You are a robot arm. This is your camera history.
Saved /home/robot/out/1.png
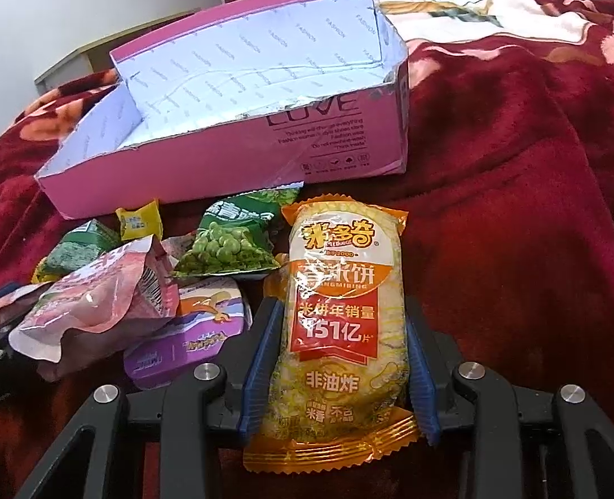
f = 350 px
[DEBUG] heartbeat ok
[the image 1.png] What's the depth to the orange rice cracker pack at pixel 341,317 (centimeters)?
10.0 centimeters
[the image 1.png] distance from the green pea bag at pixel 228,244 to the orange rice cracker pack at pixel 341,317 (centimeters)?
6.8 centimeters
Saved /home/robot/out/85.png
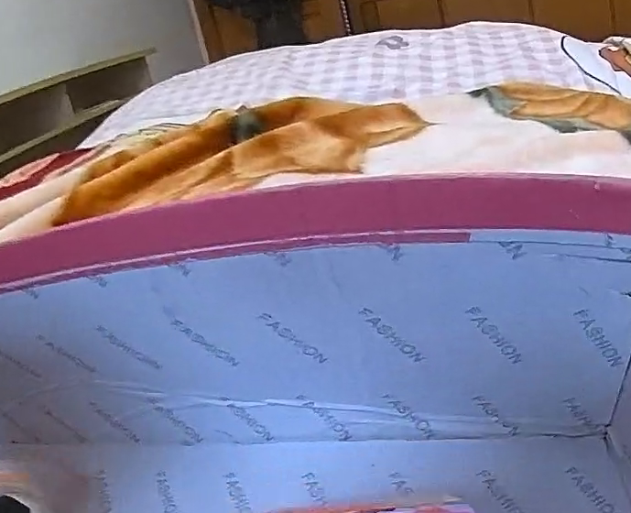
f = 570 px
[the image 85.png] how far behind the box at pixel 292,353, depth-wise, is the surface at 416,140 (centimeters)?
33.7 centimeters
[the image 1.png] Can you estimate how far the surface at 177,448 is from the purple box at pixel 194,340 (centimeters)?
7.3 centimeters
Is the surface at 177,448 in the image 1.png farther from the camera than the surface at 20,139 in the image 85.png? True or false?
False
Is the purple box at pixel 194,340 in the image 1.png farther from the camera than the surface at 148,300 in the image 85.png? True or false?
False
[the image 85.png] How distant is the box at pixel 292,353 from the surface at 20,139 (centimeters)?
167.9 centimeters
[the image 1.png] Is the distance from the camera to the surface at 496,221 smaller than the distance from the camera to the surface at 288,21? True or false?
True
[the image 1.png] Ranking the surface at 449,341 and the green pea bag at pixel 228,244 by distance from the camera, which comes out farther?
The green pea bag at pixel 228,244
